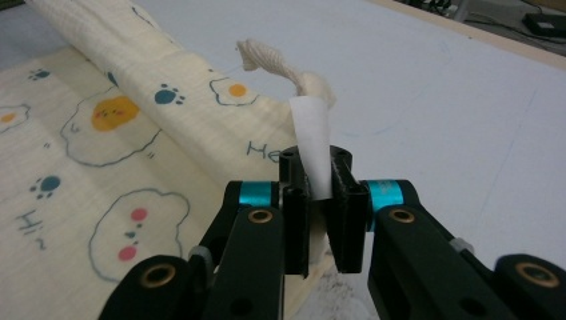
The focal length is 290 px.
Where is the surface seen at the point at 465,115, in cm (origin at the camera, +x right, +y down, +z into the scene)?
(13.8, -3.4, 21.9)

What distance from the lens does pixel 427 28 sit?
0.994 ft

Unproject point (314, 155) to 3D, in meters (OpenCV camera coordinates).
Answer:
(0.010, -0.001, 0.089)

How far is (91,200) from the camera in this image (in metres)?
0.167

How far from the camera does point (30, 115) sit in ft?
0.688

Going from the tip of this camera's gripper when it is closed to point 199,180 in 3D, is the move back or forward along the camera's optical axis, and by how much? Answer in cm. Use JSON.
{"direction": "forward", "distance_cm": 6.5}

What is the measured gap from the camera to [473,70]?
0.845 feet

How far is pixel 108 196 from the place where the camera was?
168 millimetres

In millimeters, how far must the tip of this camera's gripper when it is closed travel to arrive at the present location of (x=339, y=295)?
66

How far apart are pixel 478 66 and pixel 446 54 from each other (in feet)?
0.097

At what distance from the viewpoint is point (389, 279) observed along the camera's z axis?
0.213 feet

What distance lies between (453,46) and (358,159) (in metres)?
0.186

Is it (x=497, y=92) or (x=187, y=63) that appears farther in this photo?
(x=497, y=92)

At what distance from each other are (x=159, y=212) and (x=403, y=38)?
27.5 centimetres

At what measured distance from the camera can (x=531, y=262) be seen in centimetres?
5.3

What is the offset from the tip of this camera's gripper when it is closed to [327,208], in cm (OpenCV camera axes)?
(0.5, 0.8, -2.6)

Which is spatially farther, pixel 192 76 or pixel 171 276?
pixel 192 76

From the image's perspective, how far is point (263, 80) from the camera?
240 mm

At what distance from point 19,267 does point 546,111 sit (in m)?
0.356

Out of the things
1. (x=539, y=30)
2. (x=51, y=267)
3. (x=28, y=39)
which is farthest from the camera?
(x=539, y=30)

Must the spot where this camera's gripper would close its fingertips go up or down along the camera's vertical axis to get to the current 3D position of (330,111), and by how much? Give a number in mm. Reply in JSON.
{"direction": "up", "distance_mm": 43}

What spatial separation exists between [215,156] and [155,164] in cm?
4.7

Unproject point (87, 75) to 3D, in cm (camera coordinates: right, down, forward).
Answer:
(-16.3, -7.1, 24.1)

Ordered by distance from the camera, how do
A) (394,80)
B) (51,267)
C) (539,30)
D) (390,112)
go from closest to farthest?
(51,267) → (390,112) → (394,80) → (539,30)

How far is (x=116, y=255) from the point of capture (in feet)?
0.480

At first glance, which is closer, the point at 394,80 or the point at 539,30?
the point at 394,80

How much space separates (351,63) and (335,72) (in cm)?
2.2
